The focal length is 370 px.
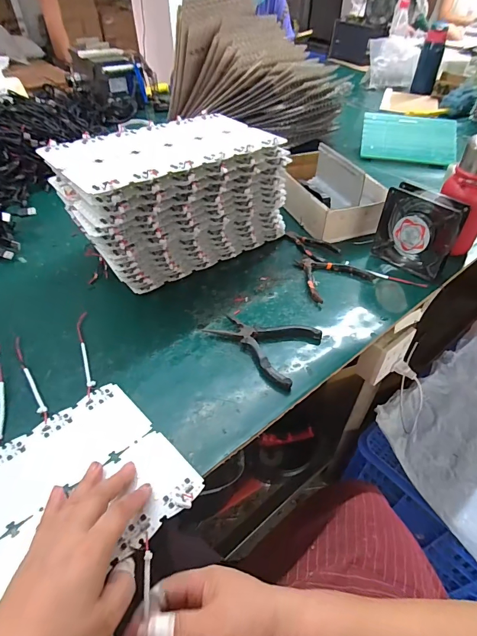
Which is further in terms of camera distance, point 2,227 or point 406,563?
point 2,227

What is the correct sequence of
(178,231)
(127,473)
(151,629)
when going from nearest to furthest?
1. (151,629)
2. (127,473)
3. (178,231)

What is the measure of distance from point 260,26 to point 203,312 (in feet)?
2.74

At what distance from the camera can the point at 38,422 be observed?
0.42 metres

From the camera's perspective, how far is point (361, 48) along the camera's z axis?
67.60 inches

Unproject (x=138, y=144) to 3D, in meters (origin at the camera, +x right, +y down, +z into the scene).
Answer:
(-0.135, -0.237, 0.547)

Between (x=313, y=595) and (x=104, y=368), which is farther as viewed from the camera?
(x=104, y=368)

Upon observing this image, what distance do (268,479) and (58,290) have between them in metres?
0.74

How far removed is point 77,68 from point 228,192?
33.47 inches

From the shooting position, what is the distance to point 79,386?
452 mm

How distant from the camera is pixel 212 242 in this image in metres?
0.61

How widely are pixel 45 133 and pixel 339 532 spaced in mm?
938

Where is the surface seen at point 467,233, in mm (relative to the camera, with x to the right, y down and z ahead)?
(404, -146, 637)

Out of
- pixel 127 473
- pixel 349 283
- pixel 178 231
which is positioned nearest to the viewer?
pixel 127 473

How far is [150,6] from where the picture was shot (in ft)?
7.67

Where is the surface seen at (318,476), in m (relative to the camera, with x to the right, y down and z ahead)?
(0.235, 0.466, 1.037)

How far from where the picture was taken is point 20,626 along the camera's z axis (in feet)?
0.77

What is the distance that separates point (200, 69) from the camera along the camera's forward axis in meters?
0.94

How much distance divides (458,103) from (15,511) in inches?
62.12

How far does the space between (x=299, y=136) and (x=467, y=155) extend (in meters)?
0.47

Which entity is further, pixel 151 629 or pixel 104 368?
pixel 104 368

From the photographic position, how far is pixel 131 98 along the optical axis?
1.10 meters

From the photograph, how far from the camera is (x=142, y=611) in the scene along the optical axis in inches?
11.66
